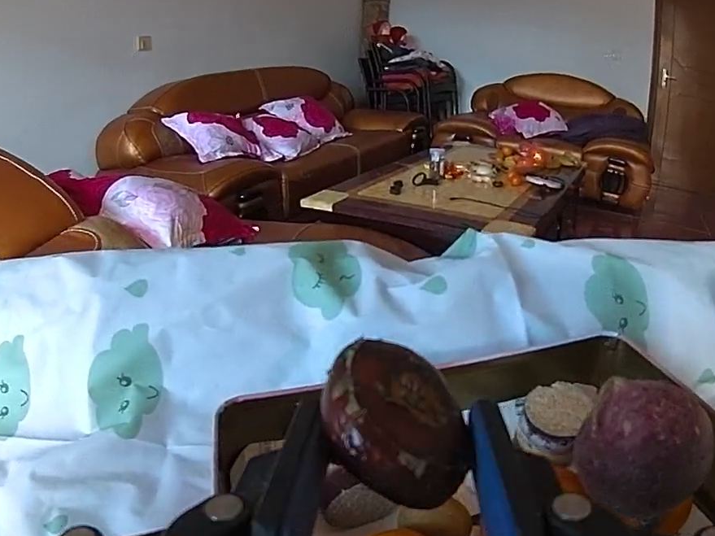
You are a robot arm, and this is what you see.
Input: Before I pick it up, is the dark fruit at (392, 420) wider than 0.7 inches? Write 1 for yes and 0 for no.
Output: 1
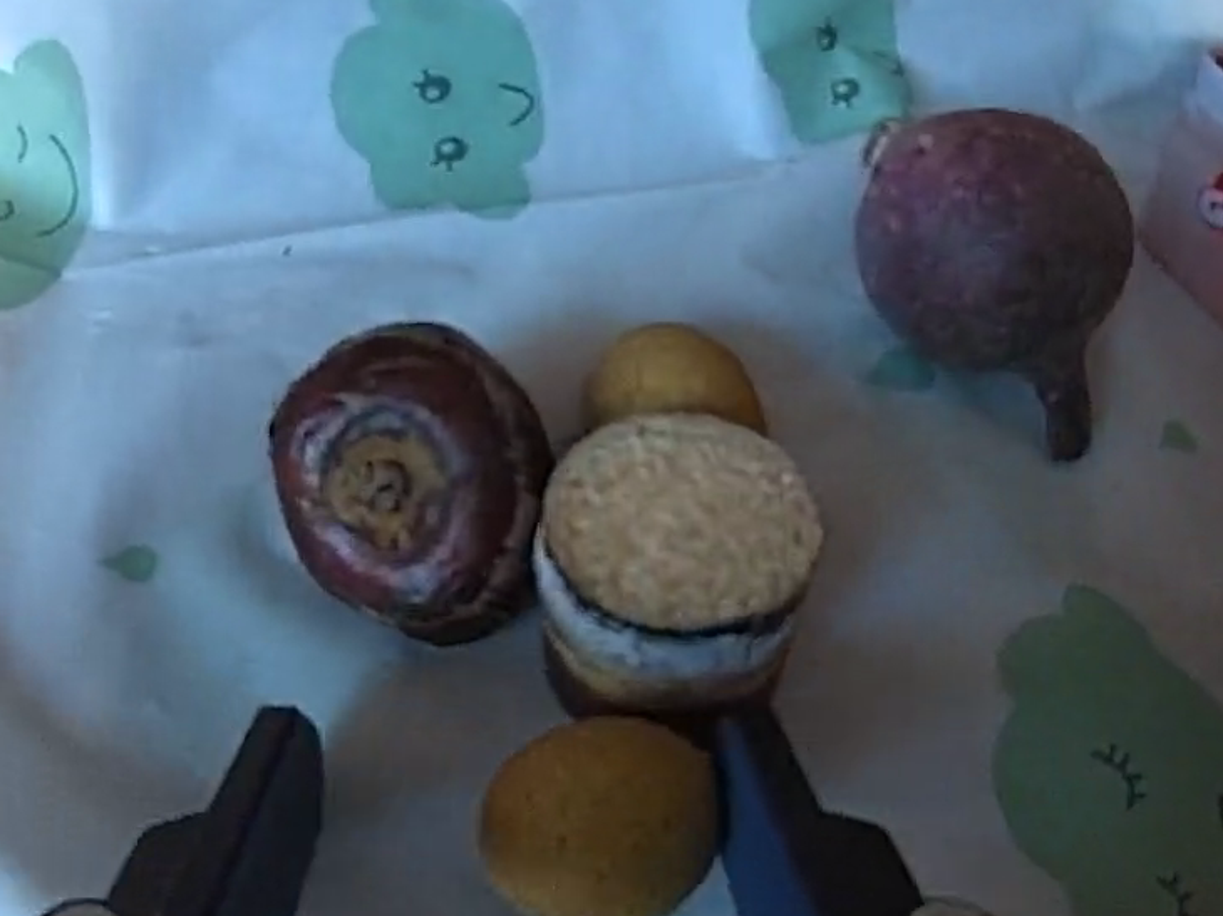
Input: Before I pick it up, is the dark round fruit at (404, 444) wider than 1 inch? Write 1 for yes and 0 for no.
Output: 1
